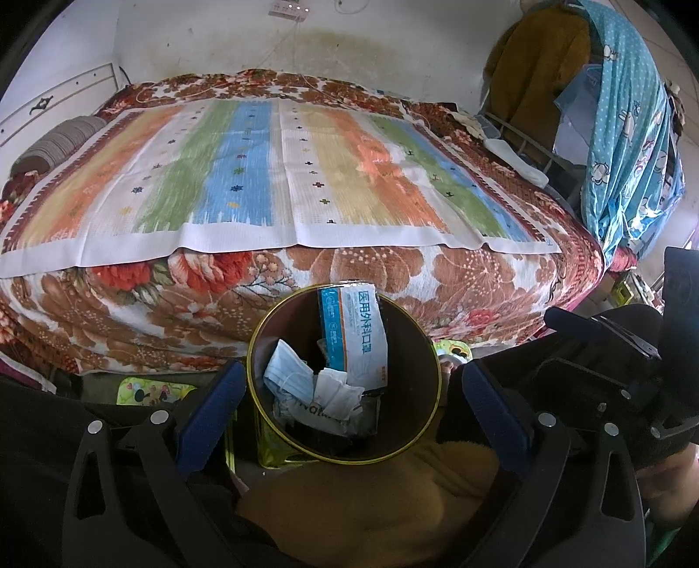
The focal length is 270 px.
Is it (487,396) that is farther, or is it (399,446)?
(399,446)

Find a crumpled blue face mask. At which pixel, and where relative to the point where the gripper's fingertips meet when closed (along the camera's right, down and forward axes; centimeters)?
(286,378), offset (-9.5, 9.3, 22.9)

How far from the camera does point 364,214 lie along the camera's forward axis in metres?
0.419

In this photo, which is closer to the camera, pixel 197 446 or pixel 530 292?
pixel 197 446

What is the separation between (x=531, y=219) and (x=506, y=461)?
0.799 m

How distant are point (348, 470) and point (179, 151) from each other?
670mm

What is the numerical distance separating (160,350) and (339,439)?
0.373 meters

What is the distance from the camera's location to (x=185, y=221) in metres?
0.312

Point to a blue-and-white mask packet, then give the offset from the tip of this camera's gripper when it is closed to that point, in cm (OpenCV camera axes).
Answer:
(355,337), offset (0.3, 3.5, 25.3)

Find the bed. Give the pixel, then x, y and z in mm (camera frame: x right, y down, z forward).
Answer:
[393, 271], at (60, -27, 397)

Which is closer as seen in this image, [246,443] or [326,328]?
[326,328]

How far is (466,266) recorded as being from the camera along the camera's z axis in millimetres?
445

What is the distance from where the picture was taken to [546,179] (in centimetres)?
91.8

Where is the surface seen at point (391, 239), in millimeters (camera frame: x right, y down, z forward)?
(57, -74, 395)

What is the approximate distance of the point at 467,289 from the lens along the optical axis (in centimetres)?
45.7

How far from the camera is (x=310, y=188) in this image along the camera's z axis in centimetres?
43.4

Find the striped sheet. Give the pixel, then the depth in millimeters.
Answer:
[262,174], 437 millimeters

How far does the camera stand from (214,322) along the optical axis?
370mm

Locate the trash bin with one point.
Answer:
[345, 452]

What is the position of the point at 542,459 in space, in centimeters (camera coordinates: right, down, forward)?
(5.0, 4.5, 4.7)

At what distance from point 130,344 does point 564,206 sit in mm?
1429

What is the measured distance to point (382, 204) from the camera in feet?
1.498
